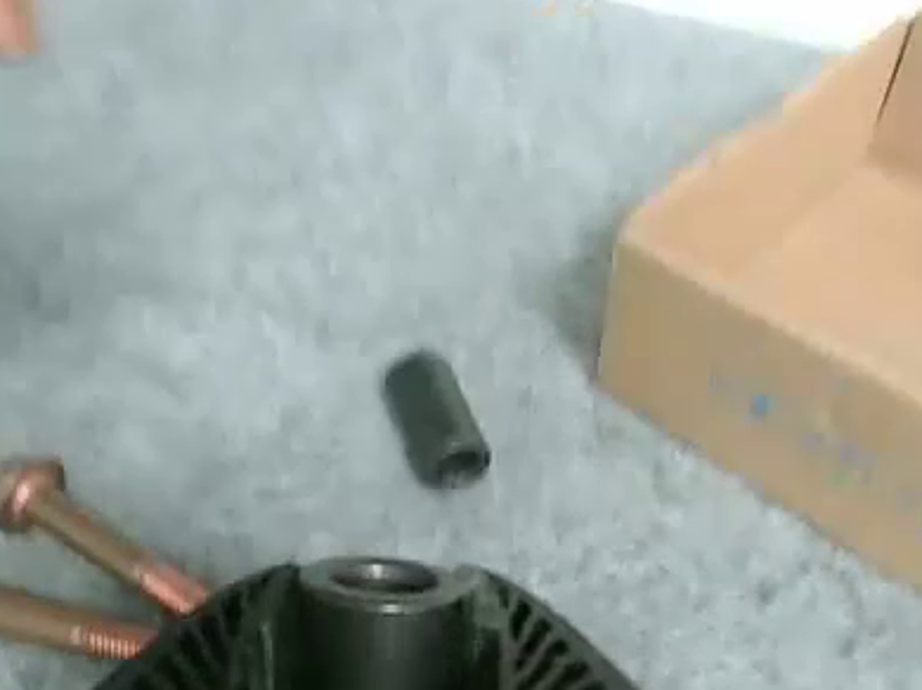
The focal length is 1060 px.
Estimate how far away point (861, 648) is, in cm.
22.9
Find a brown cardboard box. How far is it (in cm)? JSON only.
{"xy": [890, 301], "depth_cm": 30.6}
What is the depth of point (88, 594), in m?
0.241
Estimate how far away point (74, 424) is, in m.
0.276
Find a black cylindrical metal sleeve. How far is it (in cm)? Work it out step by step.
Pixel: (429, 405)
Endpoints: (403, 357), (463, 483)
Apparent size = √((463 - 403)² + (483 - 357)²) = 140 px
Real size ≈ 3.6 cm
Depth = focal length × real size / apparent size = 1060 × 3.6 / 140 = 27.3 cm
